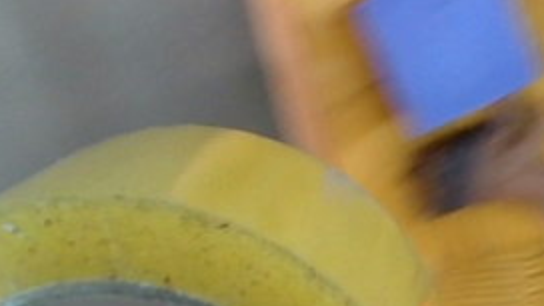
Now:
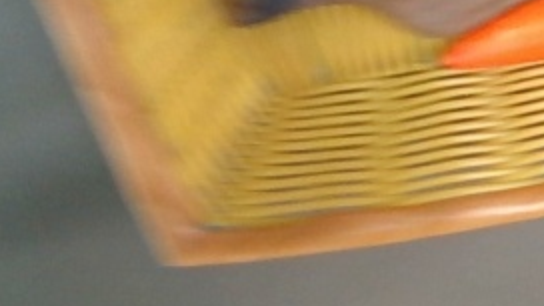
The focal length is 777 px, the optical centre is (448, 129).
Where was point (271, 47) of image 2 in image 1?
[446, 230]
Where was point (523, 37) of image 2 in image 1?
out of view
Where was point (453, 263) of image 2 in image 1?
out of view
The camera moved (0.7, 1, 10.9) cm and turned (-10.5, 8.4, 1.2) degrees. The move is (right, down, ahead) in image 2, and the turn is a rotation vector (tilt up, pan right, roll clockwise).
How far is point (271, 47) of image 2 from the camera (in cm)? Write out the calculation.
Match in image 1: (446, 230)
Lens distortion: small
Without the rotation = (446, 230) rotated by (10.5, -8.4, -1.2) degrees = (332, 88)
Disparity in x = 332 - 271 = 61 px
Pixels from centre = 332 - 448 = -116 px
Depth = (focal length * move right - pixels from centre * move ahead) / disparity = (777 * 0.7 - (-116) * 10.9) / 61 = (543.9 - (-1264.4)) / 61 = 1808.3 / 61 = 29.6 cm
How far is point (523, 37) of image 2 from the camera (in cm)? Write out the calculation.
Match in image 1: out of view, so can't triangulate
Estimated depth ≈ 28.9 cm
